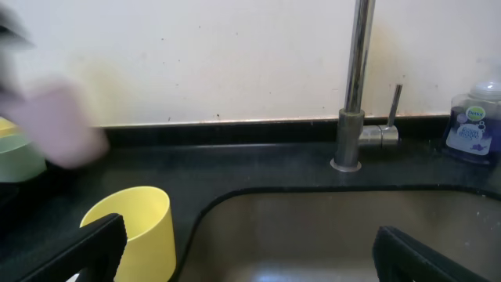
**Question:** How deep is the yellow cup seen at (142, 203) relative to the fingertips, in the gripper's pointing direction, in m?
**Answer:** Still 0.127 m.

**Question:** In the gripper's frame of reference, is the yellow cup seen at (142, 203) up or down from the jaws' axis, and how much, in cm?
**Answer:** You'd move 10.5 cm down.

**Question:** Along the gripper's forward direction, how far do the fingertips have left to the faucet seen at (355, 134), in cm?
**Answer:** 27.8 cm more.

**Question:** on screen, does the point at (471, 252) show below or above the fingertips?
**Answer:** In the camera image, the point at (471, 252) is below the fingertips.

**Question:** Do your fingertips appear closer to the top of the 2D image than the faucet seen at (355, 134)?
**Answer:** No.

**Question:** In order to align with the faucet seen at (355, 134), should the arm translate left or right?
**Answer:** Looks like right.

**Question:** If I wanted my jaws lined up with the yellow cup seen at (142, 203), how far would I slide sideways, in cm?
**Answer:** Around 11.3 cm left.

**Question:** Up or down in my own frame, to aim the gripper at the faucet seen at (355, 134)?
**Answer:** You'd move down.

